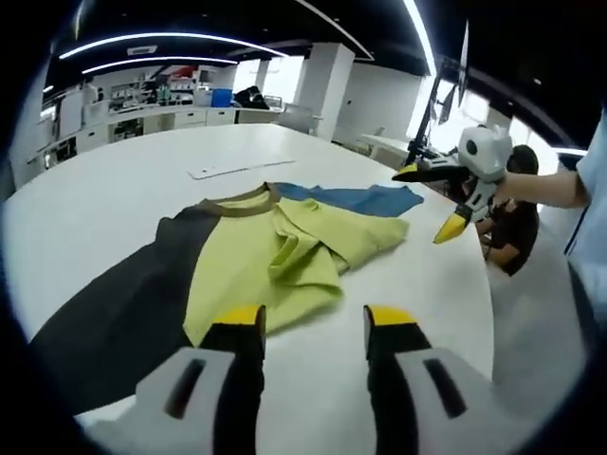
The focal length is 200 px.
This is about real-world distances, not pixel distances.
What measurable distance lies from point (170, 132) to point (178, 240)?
2.479 ft

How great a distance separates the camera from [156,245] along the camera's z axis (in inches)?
6.90

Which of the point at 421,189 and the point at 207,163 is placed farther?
the point at 421,189

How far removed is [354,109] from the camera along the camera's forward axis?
14.604 ft

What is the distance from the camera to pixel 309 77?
367.2 cm

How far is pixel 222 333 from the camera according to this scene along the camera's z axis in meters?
0.079

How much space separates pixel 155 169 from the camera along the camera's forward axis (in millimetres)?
333

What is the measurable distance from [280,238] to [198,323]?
0.144 meters

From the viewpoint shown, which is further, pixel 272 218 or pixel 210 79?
pixel 210 79

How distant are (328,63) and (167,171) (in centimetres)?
453.3

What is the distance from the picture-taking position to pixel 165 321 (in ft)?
0.390

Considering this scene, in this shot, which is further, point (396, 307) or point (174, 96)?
point (174, 96)

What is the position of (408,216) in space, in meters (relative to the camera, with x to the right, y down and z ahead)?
(0.216, -0.014, 0.417)

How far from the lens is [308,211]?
29.3cm

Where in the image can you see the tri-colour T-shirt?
[275,251]

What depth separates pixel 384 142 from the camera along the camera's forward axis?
2.060m

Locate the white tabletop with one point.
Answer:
(114,180)

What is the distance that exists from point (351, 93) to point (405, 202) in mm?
5114

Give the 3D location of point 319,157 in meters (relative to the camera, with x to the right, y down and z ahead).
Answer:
(0.021, -0.216, 0.639)
